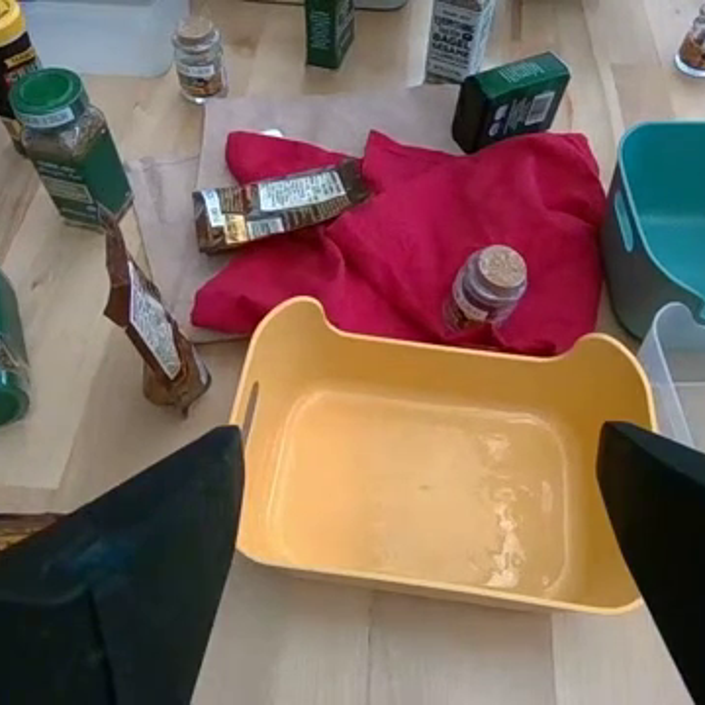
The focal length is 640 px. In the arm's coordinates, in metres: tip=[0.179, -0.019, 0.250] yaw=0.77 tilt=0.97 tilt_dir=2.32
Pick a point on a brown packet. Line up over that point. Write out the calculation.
Brown packet: at (282, 206)
Going straight down, the gripper lands at: (354, 679)
Offset right in the picture ≈ -0.053 m
Offset up in the picture ≈ 0.294 m
Picture right, in the arm's axes = (cos(yaw), sin(yaw)) = (cos(0.77), sin(0.77)) = (0.718, 0.696)
Picture up, in the arm's axes = (-sin(yaw), cos(yaw)) = (-0.696, 0.718)
Move = offset right × picture right + offset up × picture up = -0.053 × (0.718, 0.696) + 0.294 × (-0.696, 0.718) = (-0.243, 0.174) m
Goal = tip + move = (0.179, -0.019) + (-0.243, 0.174) = (-0.064, 0.155) m
Distance to move = √((-0.243)² + 0.174²) = 0.299 m
Lined up to begin with (within 0.02 m)? 0.299 ≥ 0.02, so no
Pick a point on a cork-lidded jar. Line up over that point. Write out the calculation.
Cork-lidded jar: at (484, 290)
Going straight down, the gripper lands at: (354, 679)
Offset right in the picture ≈ 0.075 m
Offset up in the picture ≈ 0.204 m
Picture right, in the arm's axes = (cos(yaw), sin(yaw)) = (cos(0.77), sin(0.77)) = (0.718, 0.696)
Picture up, in the arm's axes = (-sin(yaw), cos(yaw)) = (-0.696, 0.718)
Move = offset right × picture right + offset up × picture up = 0.075 × (0.718, 0.696) + 0.204 × (-0.696, 0.718) = (-0.088, 0.199) m
Goal = tip + move = (0.179, -0.019) + (-0.088, 0.199) = (0.091, 0.180) m
Distance to move = √((-0.088)² + 0.199²) = 0.218 m
Lined up to begin with (within 0.02 m)? 0.218 ≥ 0.02, so no
